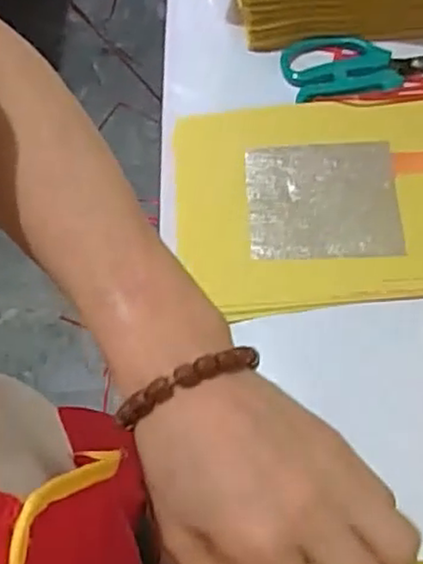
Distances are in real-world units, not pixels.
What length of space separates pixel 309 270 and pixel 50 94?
0.694 ft

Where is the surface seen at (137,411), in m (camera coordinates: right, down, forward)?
(-0.027, 0.048, 0.252)

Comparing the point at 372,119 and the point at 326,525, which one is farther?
the point at 372,119

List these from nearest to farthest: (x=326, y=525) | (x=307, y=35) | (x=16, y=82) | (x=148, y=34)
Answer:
(x=326, y=525) → (x=16, y=82) → (x=307, y=35) → (x=148, y=34)

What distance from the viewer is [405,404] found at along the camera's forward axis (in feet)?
1.34

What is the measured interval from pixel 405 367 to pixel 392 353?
0.01 metres

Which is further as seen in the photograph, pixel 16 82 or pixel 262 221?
pixel 262 221

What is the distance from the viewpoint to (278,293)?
442 mm

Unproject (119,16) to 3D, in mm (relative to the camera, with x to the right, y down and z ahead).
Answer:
(-250, -720, 1874)

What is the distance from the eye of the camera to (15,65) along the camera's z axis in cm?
30.6

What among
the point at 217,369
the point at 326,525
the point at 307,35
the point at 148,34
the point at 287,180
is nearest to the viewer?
the point at 326,525

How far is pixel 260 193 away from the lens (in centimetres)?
47.8

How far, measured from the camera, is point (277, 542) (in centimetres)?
22.5

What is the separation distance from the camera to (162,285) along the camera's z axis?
27.4cm

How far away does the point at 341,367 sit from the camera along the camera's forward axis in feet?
1.38

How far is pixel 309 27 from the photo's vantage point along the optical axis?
52.6cm

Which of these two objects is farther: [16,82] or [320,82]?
[320,82]

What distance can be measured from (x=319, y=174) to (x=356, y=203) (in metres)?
0.03

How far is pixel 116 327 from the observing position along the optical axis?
0.26m

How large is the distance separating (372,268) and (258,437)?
23.6 cm

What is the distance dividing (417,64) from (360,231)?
0.16 meters

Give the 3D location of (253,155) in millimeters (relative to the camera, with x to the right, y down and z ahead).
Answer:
(30, -90, 487)

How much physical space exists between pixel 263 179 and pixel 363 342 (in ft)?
0.45
